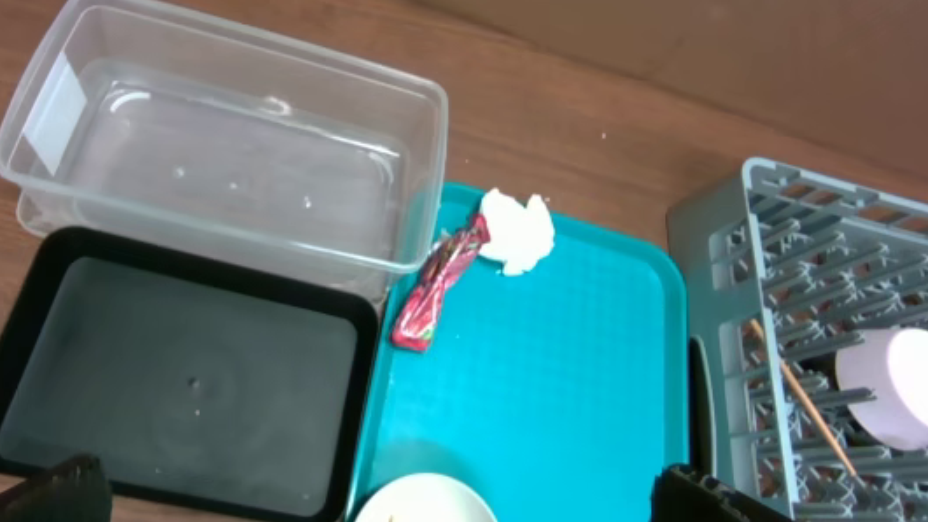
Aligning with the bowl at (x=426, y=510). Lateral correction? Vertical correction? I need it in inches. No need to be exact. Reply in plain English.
For the TCP to aim directly at the bowl at (x=426, y=510), the required in-plane correction is 1 inch to the right and 11 inches down.
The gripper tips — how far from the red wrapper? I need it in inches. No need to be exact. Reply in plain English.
The distance separating the red wrapper from the fingertips is 16 inches.
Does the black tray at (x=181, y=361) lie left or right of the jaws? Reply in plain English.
Relative to my fingers, the black tray is on my left.
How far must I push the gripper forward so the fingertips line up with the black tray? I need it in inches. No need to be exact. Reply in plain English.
Moving straight along its axis, the tool tip reaches the level of the black tray after 12 inches.
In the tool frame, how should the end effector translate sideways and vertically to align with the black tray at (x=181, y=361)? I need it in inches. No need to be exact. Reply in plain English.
In the gripper's frame, pointing the fingers straight at the black tray at (x=181, y=361) calls for a shift of 6 inches left and 7 inches down.
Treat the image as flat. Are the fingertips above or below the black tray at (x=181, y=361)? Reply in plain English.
In the image, the fingertips are below the black tray at (x=181, y=361).
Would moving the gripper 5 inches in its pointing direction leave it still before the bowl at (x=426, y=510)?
yes
